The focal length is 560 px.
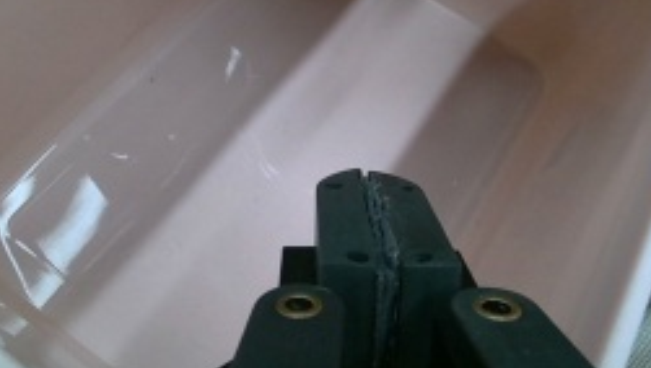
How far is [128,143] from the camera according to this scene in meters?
0.209

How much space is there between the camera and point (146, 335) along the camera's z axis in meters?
0.181

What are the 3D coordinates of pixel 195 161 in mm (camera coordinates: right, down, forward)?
(-48, -8, 210)

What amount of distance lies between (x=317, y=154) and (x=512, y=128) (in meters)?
0.083

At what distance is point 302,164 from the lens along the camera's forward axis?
0.706 feet

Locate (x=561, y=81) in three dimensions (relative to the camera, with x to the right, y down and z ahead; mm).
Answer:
(99, -43, 239)

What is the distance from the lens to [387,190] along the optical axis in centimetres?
10.3

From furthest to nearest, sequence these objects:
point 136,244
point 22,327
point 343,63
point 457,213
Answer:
point 343,63 > point 457,213 > point 136,244 > point 22,327

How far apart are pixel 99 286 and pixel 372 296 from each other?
0.134 m

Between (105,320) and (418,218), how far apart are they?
0.130 metres

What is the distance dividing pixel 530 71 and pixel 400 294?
196mm

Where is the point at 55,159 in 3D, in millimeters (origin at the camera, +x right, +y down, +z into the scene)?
(-97, -9, 201)

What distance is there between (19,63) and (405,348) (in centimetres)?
15.8

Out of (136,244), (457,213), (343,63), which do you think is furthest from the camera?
(343,63)

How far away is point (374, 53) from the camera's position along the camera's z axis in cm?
24.3

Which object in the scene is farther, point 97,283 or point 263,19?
point 263,19

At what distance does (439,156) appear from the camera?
8.85 inches

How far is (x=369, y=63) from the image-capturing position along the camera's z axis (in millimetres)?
240

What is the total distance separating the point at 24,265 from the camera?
0.184 m

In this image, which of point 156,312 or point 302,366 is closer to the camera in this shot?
point 302,366

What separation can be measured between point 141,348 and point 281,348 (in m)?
0.131

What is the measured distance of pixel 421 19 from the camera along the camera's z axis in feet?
0.831

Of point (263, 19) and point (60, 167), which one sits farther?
point (263, 19)
